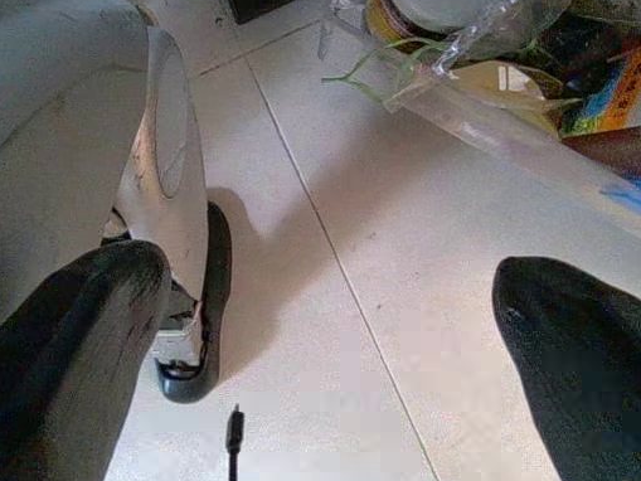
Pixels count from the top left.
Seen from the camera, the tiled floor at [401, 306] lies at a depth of 0.559 meters.
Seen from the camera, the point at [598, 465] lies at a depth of 0.074 meters.
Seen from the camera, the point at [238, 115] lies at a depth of 0.565 meters.
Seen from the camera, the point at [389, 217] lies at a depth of 0.558 meters.
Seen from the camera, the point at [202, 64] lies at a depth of 0.560 meters.
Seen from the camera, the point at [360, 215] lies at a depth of 0.559 meters.
